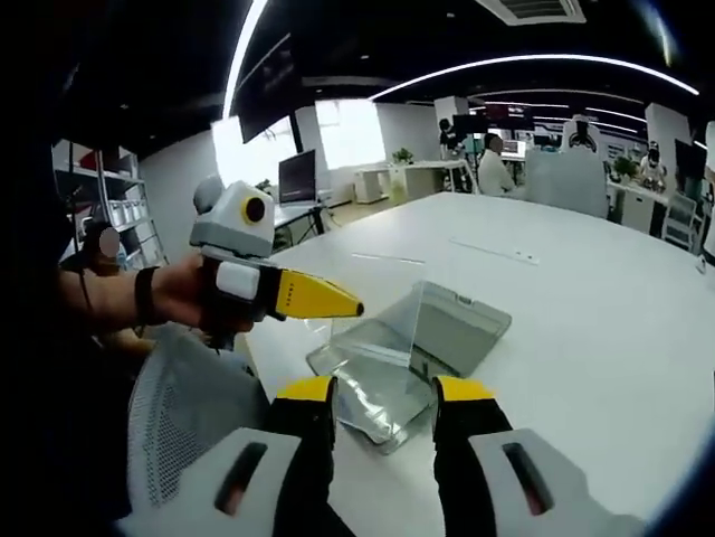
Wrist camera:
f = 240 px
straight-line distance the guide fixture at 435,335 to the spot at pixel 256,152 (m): 4.31
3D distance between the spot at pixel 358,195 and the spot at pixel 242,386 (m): 4.72
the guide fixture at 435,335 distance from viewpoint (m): 0.31
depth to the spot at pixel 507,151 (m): 2.41
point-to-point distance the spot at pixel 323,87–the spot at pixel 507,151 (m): 3.41
